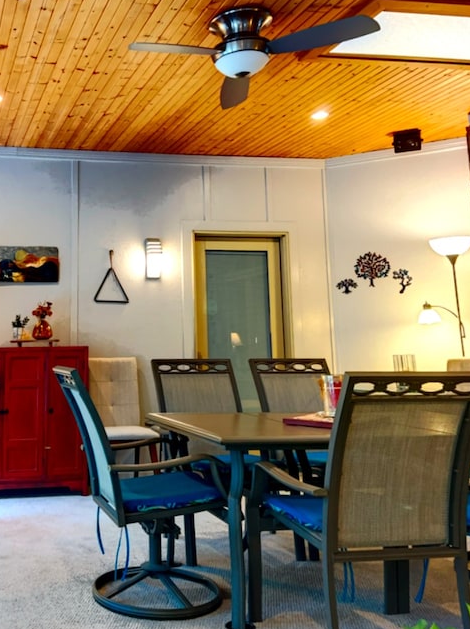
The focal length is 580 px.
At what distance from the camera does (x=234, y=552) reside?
2.09 meters

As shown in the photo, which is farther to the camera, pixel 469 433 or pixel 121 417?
pixel 121 417

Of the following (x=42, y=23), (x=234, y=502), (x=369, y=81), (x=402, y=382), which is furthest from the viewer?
(x=369, y=81)

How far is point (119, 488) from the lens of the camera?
6.90ft

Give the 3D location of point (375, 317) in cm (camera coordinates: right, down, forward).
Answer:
(130, 3, 543)

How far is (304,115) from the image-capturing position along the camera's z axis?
4585mm

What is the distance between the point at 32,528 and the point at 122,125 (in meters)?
3.03

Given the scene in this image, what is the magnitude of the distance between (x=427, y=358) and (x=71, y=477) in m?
3.25

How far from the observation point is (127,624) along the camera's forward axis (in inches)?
82.9

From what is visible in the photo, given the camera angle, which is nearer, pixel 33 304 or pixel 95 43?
pixel 95 43

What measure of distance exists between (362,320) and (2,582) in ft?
12.5

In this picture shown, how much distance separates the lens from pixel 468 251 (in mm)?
5316

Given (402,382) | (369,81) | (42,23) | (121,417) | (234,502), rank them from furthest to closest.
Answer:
(121,417) > (369,81) > (42,23) > (234,502) > (402,382)

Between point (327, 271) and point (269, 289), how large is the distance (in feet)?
1.89

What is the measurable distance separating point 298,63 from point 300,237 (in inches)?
81.3

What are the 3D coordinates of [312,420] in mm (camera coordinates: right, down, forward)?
(313, 429, 2367)

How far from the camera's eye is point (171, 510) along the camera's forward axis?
216cm

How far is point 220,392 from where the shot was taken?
135 inches

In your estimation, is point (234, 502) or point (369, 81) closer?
point (234, 502)

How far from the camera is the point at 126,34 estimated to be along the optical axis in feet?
10.8

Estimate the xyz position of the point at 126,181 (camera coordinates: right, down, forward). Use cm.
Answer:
(-99, -122, 529)

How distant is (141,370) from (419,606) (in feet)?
10.8

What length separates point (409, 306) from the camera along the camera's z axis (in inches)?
212
